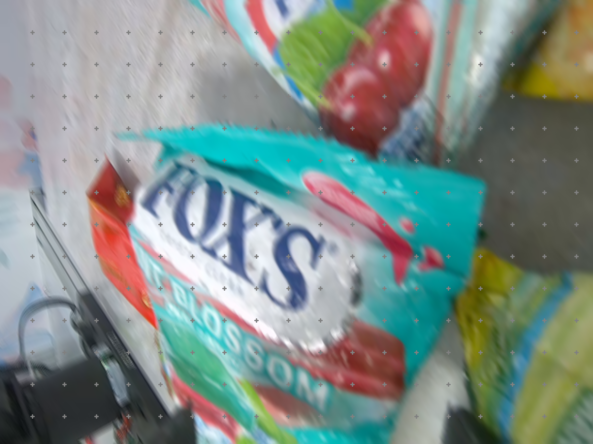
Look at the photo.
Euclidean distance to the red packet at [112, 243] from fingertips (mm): 189
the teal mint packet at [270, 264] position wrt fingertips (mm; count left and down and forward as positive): (+12, -38, +15)
